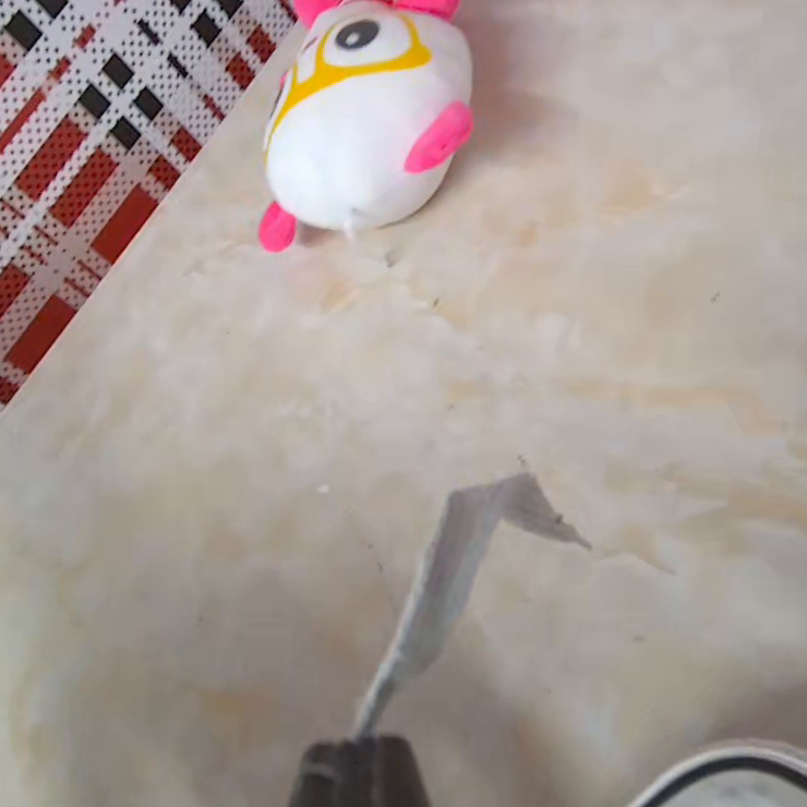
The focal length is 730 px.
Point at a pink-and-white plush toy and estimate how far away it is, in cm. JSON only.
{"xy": [375, 117], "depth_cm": 35.2}
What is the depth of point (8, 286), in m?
0.604
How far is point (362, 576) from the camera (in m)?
0.312
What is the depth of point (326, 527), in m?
0.335
